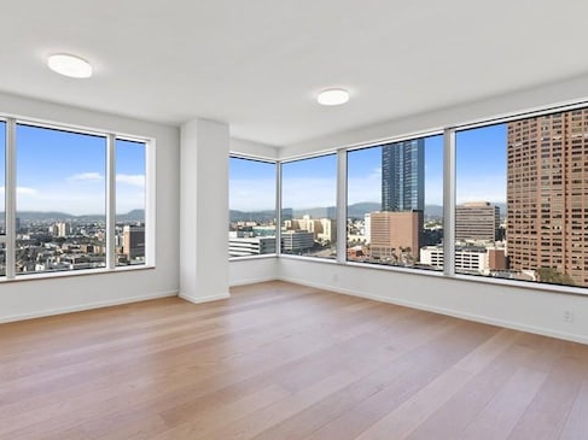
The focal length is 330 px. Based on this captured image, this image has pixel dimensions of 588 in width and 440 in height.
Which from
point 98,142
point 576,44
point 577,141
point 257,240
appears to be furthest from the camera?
point 257,240

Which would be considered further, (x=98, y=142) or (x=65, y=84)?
(x=98, y=142)

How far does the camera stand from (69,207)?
431 centimetres

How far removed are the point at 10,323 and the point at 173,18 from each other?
3.86 metres

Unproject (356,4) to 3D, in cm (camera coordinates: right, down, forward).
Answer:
(41, -147, 229)

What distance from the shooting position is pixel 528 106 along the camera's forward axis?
3.96 metres

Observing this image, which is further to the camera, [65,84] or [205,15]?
[65,84]

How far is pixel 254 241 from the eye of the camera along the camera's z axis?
21.5 ft

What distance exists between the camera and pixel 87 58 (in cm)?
282

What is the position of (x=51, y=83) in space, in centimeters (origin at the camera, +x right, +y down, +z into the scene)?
(-267, -150, 336)

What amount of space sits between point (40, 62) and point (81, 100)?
41.9 inches

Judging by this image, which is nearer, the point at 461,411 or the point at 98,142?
the point at 461,411

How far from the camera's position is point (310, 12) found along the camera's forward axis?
235cm

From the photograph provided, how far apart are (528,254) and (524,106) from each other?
171 cm

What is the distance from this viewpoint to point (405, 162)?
5.27 meters

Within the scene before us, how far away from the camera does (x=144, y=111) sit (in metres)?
4.36

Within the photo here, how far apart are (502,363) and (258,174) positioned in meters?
4.92

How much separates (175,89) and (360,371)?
3451 mm

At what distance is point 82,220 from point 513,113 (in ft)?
18.8

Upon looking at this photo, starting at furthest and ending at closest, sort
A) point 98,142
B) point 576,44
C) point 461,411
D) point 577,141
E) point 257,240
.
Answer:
point 257,240, point 98,142, point 577,141, point 576,44, point 461,411

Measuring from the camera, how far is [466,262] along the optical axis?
15.0 ft

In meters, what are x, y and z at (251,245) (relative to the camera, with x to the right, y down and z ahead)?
(-0.87, 0.51, 6.51)

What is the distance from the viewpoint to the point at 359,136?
18.2ft
